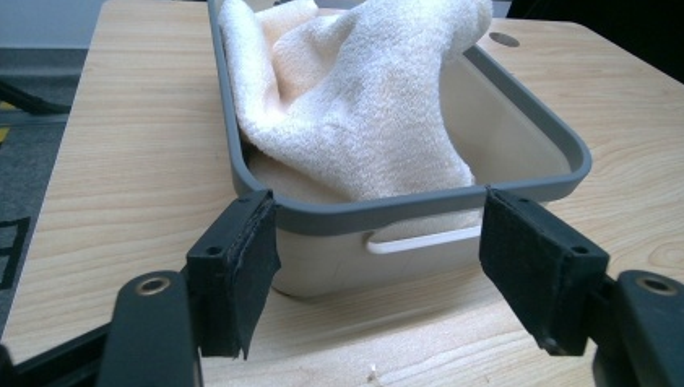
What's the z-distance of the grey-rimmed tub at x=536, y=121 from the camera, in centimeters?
22.6 cm
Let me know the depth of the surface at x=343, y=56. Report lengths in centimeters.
18.2 cm
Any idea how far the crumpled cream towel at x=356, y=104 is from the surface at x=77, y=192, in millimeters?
197 mm
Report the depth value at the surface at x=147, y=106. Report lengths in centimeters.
30.1 cm
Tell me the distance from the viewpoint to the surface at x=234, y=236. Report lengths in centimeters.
7.5 cm
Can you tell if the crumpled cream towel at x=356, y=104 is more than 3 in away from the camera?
yes
